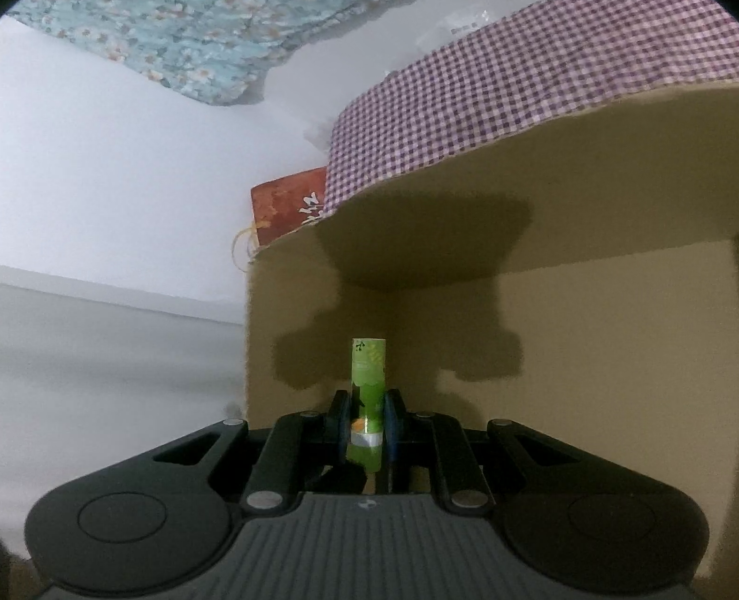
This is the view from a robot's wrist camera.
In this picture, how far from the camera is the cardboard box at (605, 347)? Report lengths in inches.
~5.9in
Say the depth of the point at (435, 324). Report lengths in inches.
~9.0in
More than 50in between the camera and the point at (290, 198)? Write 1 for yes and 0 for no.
0
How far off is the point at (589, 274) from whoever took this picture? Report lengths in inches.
~6.3in
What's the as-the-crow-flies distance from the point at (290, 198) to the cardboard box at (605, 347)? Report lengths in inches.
~27.9in
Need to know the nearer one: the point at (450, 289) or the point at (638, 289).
The point at (638, 289)
